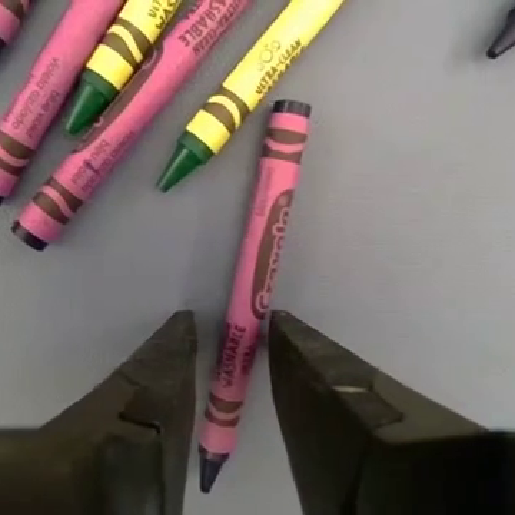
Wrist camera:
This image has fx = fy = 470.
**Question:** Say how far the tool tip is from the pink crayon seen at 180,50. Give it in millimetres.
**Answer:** Approximately 63mm.

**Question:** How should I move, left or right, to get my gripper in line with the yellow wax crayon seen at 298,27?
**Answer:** Right.

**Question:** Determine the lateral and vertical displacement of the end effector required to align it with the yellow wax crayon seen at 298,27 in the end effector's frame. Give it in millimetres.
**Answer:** 12mm to the right, then 66mm up.

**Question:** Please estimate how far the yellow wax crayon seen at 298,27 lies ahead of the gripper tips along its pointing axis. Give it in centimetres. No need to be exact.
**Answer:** Approximately 1cm.

